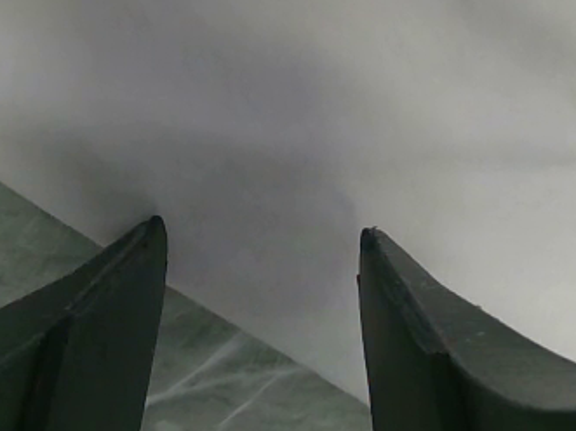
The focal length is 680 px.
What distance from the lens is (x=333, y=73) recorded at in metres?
0.15

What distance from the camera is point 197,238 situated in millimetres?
160

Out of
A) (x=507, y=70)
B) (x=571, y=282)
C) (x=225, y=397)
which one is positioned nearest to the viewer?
(x=507, y=70)

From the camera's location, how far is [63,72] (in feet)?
0.43

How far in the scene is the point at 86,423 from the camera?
0.317 feet

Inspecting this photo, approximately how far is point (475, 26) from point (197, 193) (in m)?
0.07

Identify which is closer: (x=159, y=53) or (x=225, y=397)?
(x=159, y=53)

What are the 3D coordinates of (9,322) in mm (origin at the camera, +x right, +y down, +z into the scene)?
(-37, 14, 91)

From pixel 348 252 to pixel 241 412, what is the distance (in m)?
0.06

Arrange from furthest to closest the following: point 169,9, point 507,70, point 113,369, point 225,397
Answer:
point 225,397 > point 507,70 > point 169,9 > point 113,369

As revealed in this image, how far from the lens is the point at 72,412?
0.296 feet

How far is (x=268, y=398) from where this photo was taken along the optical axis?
19.3cm

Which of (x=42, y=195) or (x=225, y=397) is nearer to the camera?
(x=42, y=195)

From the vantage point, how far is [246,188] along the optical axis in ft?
0.52

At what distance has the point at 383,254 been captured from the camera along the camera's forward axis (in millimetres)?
126

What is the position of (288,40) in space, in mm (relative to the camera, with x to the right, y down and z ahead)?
(0, -37, 142)

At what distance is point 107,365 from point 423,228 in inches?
3.92

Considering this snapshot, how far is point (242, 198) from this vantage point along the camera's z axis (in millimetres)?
158

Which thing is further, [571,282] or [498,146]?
[571,282]

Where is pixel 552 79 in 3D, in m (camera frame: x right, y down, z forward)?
(0.067, -0.035, 0.169)

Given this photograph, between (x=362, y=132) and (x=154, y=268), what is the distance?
0.191ft

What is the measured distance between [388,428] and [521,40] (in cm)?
10.0

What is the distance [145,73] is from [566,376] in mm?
97
